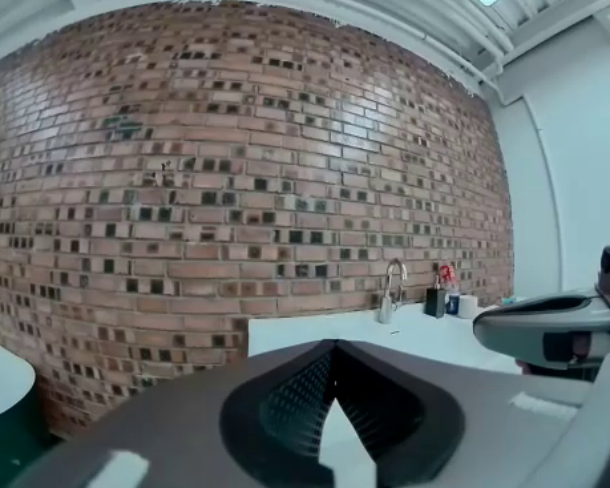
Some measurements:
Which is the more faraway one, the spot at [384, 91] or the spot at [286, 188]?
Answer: the spot at [384, 91]
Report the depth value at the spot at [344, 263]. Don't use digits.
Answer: seventy-six centimetres
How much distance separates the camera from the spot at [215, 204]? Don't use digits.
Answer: sixty-six centimetres
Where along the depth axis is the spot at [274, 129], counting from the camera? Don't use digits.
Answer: seventy-two centimetres
